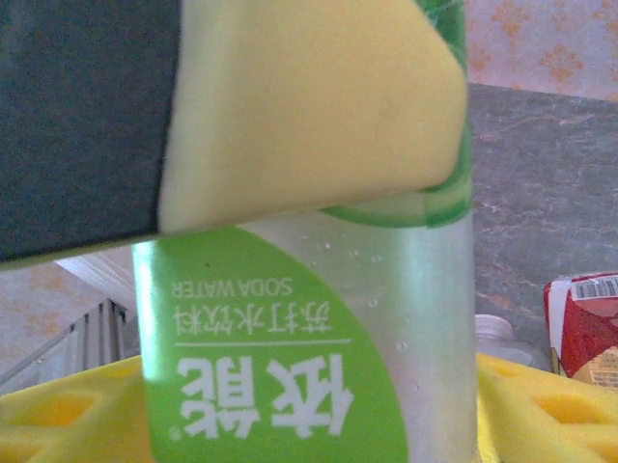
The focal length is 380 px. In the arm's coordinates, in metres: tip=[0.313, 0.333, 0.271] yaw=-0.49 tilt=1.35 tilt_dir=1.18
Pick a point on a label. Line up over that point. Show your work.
Label: at (281, 367)
Going straight down, the gripper lands: below the picture
Gap right in the picture: about 0.010 m
Gap up in the picture: about -0.019 m, after correcting for the viewing angle (in raw pixels, the point is above the landing spot)
Picture right, in the arm's axes = (cos(yaw), sin(yaw)) = (cos(-0.49), sin(-0.49)) = (0.882, -0.471)
Picture up, in the arm's axes = (-sin(yaw), cos(yaw)) = (0.471, 0.882)
Move = gap right * picture right + gap up * picture up = 0.010 * (0.882, -0.471) + (-0.019) * (0.471, 0.882) = (0.000, -0.021) m
Goal = tip + move = (0.313, 0.333) + (0.000, -0.021) = (0.313, 0.312) m
Distance to move = sqrt(0.000^2 + (-0.021)^2) = 0.021 m
Lined up already (within 0.02 m)? 0.021 >= 0.02, so no
